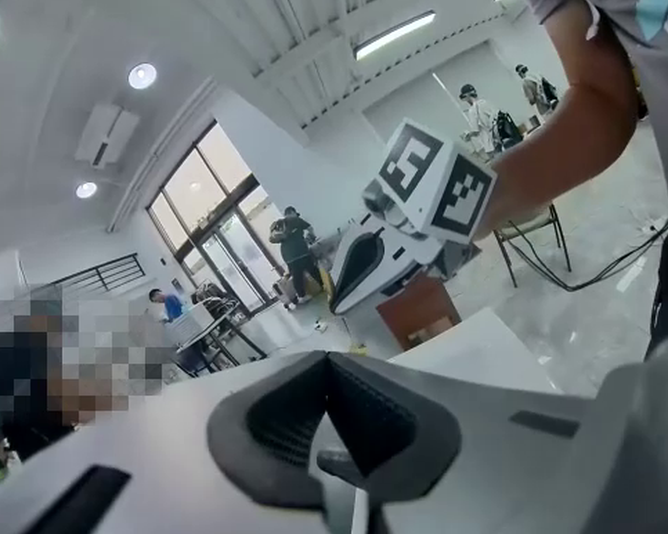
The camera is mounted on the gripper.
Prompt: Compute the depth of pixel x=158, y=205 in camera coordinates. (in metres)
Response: approximately 4.696 m

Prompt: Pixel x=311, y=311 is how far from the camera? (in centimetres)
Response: approximately 320.5 cm

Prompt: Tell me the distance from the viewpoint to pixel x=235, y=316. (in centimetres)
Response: approximately 528.8 cm

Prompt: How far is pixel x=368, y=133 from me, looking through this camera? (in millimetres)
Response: approximately 3498 mm

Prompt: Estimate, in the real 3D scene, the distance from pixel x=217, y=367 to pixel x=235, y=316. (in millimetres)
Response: approximately 2684 mm

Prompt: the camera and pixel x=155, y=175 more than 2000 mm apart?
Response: yes

